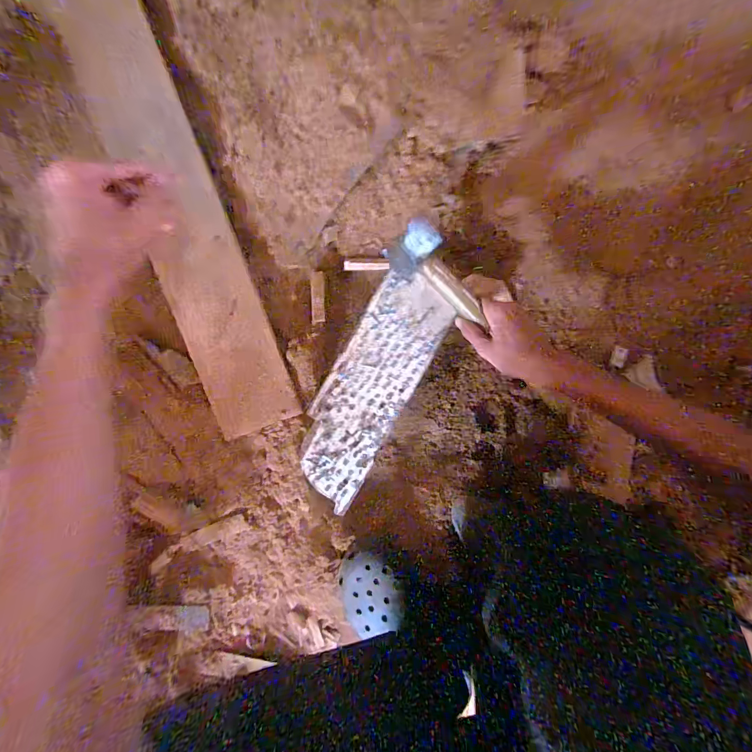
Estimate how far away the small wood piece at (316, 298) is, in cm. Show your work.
Opposite edges: (317, 271), (318, 324)
Real span ≈ 7.7 cm
Span in pixels = √((318 - 317)² + (324 - 271)²) = 53 px
Focal length ≈ 370 px
Distance from the camera = focal length × real span / span in pixels = 370 × 7.7 / 53 = 53.8 cm
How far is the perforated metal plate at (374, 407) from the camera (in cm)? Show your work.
Opposite edges: (429, 282), (312, 487)
Real span ≈ 32.3 cm
Span in pixels = √((429 - 312)² + (487 - 282)²) = 236 px
Distance from the camera = focal length × real span / span in pixels = 370 × 32.3 / 236 = 50.6 cm
